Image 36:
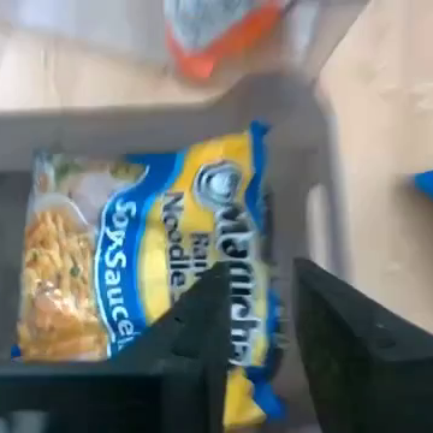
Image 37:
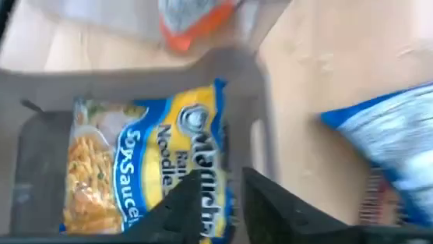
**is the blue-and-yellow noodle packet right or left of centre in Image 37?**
Left

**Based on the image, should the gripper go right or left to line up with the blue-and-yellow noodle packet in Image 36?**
Left

